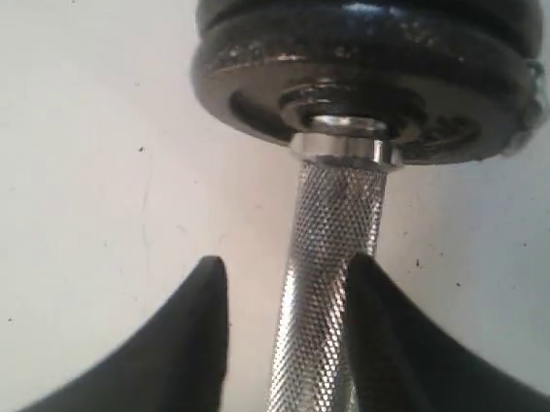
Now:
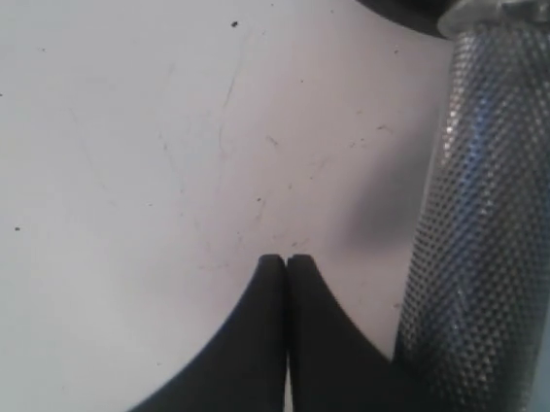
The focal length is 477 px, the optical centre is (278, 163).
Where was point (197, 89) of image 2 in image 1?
[123, 198]
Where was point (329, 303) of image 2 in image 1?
on the gripper
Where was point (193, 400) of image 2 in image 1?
on the gripper
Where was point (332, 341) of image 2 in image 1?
on the gripper
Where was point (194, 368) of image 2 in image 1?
on the gripper
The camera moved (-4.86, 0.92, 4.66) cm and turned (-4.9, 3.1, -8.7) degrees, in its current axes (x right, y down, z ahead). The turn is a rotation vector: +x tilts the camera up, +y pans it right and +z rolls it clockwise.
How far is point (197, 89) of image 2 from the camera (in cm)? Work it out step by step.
In image 1: (123, 198)
Lens distortion: small
Without the rotation = (123, 198) rotated by (4.9, -3.1, 8.7) degrees = (94, 131)
Parallax in x = 94 - 197 = -103 px
Pixels from centre = 94 - 278 = -184 px
Depth = (focal length * move right - pixels from centre * move ahead) / parallax = (477 * (-4.86) - (-184) * 4.66) / (-103) = (-2318.22 - (-857.44)) / (-103) = -1460.78 / (-103) = 14.2 cm
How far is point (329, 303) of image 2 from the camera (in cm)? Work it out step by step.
In image 1: it moves with the camera, so can't triangulate
Estimated depth: about 9.1 cm
